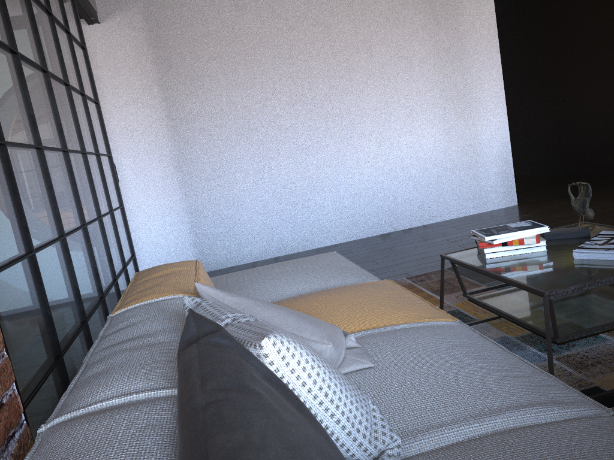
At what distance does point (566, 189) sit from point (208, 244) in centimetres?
407

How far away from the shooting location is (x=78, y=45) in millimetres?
3550

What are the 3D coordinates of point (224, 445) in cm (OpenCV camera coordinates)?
(-9, 23, 58)

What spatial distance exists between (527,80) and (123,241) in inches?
243

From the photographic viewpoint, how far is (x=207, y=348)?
0.81m

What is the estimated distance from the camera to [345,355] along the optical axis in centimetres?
139

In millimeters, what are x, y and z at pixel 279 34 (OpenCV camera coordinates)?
(-260, -1859, 4962)

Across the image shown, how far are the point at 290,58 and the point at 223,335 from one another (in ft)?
14.9

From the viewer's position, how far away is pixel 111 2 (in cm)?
465

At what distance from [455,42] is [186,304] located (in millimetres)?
4926

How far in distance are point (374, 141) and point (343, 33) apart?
1.06 metres

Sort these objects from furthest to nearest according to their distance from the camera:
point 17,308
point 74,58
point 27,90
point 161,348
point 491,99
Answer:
point 491,99 → point 74,58 → point 27,90 → point 17,308 → point 161,348

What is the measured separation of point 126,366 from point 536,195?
19.2ft

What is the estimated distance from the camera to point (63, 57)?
9.57 feet

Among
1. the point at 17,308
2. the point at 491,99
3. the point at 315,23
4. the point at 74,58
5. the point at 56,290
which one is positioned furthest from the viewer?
the point at 491,99

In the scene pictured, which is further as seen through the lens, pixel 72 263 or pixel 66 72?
pixel 66 72

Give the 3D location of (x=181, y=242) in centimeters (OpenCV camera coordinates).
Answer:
(-119, 9, 502)

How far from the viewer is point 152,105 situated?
4.82m

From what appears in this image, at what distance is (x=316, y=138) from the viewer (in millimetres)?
5155

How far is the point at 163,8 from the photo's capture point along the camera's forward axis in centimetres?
474

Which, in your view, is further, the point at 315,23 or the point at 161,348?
the point at 315,23

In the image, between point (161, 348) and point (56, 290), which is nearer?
point (161, 348)

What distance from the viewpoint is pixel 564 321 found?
6.49ft
